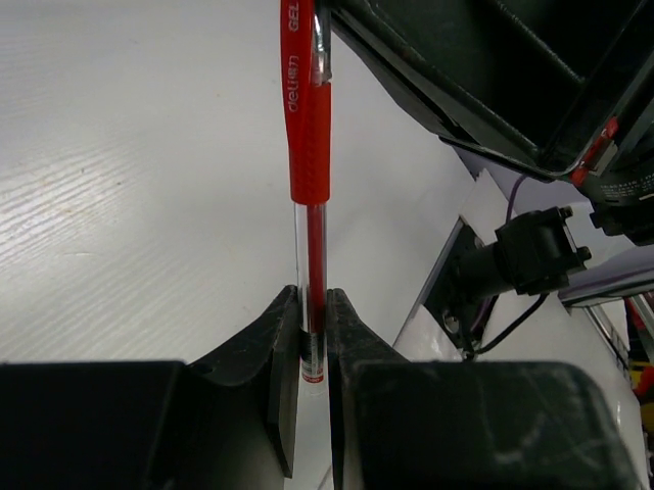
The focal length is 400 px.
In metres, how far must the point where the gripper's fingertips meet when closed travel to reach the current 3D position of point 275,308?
0.033

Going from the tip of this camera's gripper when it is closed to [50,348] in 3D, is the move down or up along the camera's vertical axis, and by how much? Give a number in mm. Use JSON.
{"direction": "down", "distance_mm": 36}

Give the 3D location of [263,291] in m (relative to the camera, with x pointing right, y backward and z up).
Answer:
(-0.052, -0.314, -0.032)

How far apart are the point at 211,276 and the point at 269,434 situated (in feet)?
0.774

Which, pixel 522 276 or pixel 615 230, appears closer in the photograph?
pixel 615 230

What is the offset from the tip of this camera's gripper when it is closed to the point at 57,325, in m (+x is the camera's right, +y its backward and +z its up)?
(-0.143, -0.067, -0.025)

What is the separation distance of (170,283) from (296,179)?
194 millimetres

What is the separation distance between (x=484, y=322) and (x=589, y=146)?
450 mm

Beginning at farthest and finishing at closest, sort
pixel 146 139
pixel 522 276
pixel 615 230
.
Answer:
pixel 522 276
pixel 146 139
pixel 615 230

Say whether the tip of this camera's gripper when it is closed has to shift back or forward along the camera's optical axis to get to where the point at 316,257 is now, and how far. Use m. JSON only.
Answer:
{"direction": "back", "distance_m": 0.035}

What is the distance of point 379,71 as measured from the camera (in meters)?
0.117

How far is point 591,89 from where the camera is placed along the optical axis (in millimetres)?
111

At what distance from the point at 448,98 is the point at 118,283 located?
22.2 centimetres

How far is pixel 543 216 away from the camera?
0.417 m

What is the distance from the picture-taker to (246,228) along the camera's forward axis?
1.069ft

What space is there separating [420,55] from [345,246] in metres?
0.308

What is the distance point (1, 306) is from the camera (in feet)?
0.667

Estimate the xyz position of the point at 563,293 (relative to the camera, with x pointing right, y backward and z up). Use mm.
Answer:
(449, -763, -82)

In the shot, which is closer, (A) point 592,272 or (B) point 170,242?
(B) point 170,242

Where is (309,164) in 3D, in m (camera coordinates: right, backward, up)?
(-0.005, -0.102, 0.022)

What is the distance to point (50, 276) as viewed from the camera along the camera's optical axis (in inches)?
8.76

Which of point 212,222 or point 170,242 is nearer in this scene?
point 170,242

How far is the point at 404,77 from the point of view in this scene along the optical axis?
11.2 centimetres

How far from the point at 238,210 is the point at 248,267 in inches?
1.94

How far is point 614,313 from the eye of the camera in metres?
0.986

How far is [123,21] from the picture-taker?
1.039 ft

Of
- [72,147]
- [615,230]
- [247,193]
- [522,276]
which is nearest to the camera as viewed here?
[615,230]
